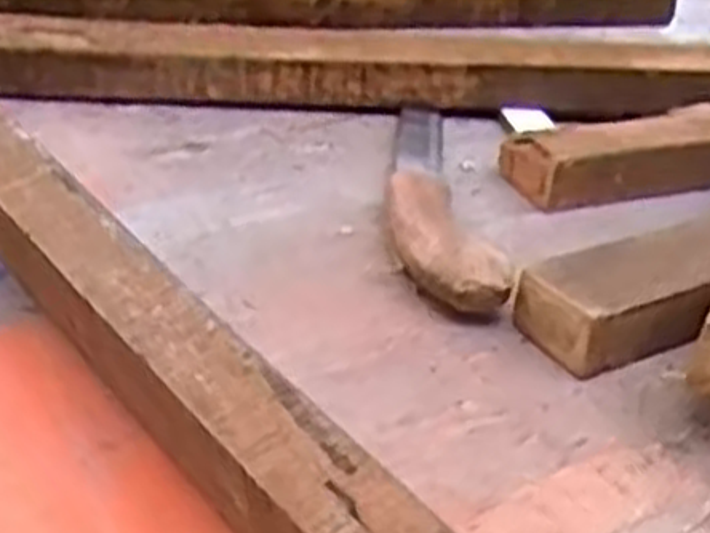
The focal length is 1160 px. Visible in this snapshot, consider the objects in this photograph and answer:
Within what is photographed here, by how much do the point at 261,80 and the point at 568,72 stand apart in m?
0.229

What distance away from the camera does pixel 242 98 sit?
32.36 inches

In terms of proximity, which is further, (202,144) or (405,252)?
(202,144)

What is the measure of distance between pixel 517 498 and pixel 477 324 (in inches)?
5.35

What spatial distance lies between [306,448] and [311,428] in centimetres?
1.0

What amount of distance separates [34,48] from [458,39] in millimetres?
307

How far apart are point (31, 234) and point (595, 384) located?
281 millimetres

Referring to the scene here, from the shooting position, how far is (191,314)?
485 mm

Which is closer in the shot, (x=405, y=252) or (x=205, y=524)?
(x=205, y=524)

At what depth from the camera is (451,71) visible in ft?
2.696

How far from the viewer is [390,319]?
0.609 meters

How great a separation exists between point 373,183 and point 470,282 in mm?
151

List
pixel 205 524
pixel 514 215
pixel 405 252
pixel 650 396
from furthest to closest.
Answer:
1. pixel 514 215
2. pixel 405 252
3. pixel 650 396
4. pixel 205 524

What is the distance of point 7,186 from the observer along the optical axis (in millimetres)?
574

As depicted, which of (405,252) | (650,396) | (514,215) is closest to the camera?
(650,396)

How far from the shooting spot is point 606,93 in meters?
0.856

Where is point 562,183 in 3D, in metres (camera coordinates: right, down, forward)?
(0.132, -0.053, 0.732)

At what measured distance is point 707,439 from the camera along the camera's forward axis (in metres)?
0.550

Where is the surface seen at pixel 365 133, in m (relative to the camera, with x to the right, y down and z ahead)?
(0.007, -0.092, 0.802)

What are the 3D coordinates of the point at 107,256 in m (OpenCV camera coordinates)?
(-0.107, -0.004, 0.514)

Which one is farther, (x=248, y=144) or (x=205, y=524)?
(x=248, y=144)

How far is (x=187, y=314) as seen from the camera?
0.485 m

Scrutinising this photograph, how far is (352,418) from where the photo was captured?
537mm
